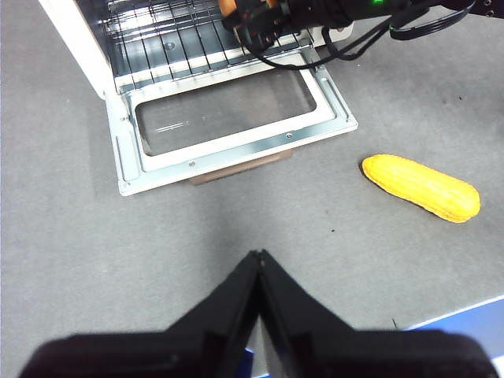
What depth would a depth sensor at the camera report for the oven? Measure in cm. A rough figure will do.
=> ~40 cm
What's the minimum gripper opening that fits around the corn cob? Measure in cm. A rough figure will do.
=> ~5 cm
please estimate depth for the grey table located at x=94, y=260
Measure in cm. A rough figure will do.
=> ~42 cm
